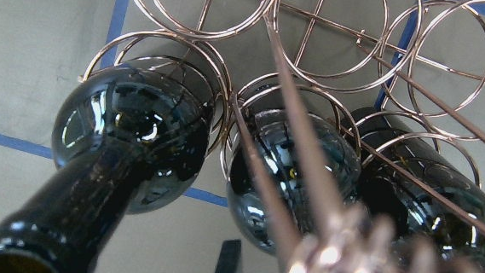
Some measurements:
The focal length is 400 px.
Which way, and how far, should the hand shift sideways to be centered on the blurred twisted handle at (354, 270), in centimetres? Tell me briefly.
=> 1.5 cm right, approximately.
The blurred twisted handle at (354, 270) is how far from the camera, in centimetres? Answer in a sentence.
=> It's about 12.4 cm away.
